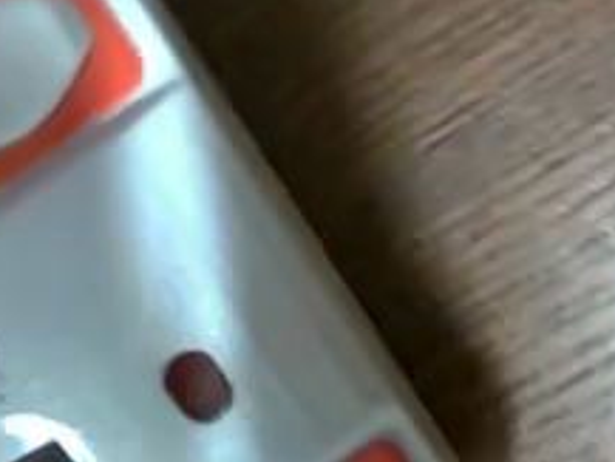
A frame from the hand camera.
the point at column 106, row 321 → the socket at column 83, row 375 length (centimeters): 0.5
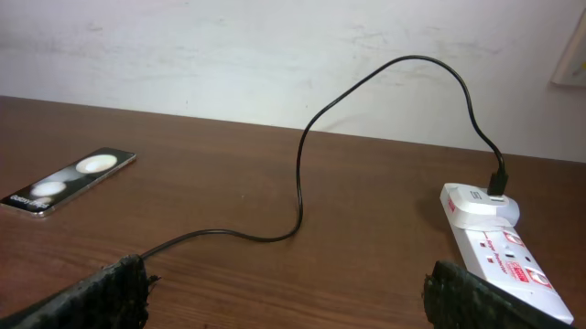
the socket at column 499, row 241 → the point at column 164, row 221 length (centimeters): 38.3
